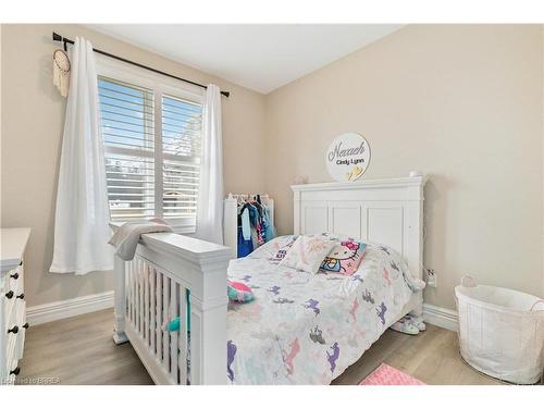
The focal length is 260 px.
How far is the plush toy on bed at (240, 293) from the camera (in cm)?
129.6
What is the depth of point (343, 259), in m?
1.91
